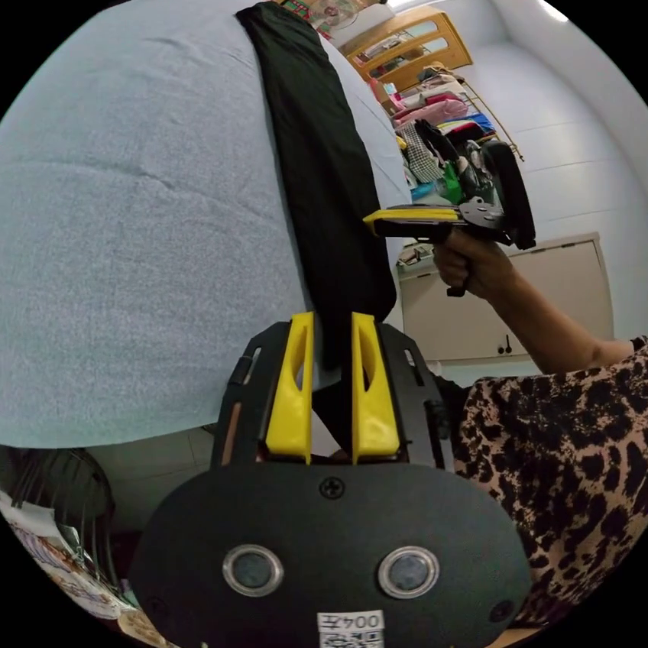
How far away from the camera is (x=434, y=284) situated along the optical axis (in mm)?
1958

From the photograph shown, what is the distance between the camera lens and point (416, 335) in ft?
6.71

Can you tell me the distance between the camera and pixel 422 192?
4.538 ft

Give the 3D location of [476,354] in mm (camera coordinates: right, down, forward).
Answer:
(1304, 263, 1573)

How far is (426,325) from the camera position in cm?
197.6

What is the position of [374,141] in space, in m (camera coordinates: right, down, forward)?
(0.110, -0.409, 0.375)

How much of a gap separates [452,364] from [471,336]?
296 millimetres

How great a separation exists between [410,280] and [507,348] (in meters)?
1.18

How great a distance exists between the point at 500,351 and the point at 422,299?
35.57 inches

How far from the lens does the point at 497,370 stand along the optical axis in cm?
144.6

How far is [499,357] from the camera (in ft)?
4.70

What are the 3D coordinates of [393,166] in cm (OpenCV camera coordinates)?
(16.7, -38.2, 42.9)

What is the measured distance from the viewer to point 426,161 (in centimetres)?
113.0

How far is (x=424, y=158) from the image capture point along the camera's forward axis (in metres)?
1.11

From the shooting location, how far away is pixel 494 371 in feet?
4.79
